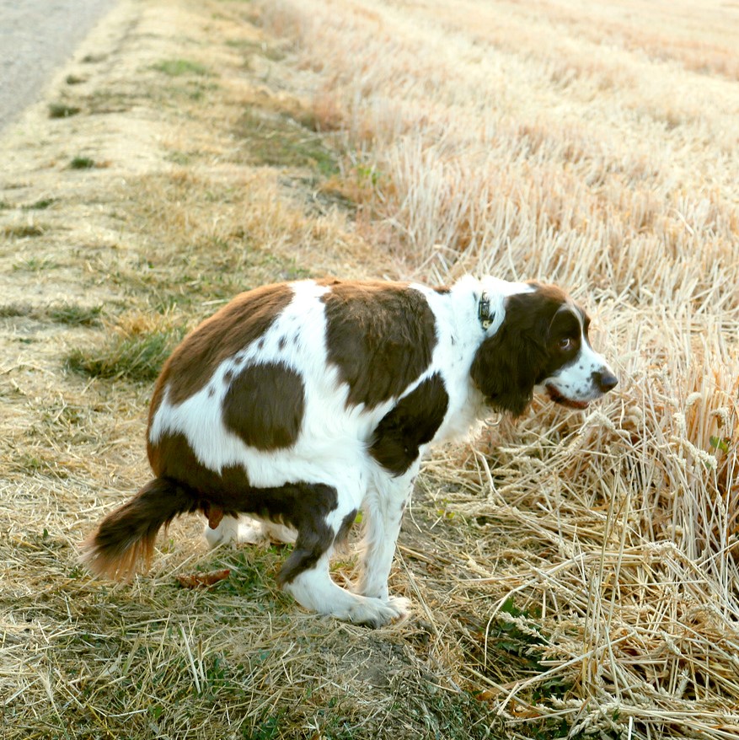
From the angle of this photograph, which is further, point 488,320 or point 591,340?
point 591,340

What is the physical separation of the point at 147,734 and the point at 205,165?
6.18m

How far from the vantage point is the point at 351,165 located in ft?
26.9

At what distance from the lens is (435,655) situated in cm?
297

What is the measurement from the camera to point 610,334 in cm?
459

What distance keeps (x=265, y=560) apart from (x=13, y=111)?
834 cm

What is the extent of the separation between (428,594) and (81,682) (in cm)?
137

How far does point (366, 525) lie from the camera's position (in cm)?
316

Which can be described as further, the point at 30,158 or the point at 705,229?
the point at 30,158

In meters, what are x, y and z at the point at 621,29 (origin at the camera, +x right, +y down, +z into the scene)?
(6.29, -8.49, 20.69)

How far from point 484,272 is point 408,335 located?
2797mm

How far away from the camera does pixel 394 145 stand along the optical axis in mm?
7777

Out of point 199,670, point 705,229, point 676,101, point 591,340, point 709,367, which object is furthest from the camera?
point 676,101

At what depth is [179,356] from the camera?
295 cm

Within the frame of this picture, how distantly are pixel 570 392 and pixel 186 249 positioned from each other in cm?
345

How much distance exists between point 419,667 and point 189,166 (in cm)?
591

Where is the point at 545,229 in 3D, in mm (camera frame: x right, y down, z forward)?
(1290, -1028, 6070)

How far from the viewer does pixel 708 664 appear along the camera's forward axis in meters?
2.95

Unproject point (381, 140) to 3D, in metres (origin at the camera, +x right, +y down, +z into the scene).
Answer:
(0.12, -2.28, 8.21)

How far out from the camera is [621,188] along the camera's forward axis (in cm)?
716

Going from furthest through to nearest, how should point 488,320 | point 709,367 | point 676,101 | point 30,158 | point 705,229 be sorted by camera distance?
point 676,101 → point 30,158 → point 705,229 → point 709,367 → point 488,320

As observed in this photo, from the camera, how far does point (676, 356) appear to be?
4.13 m

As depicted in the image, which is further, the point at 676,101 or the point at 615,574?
the point at 676,101
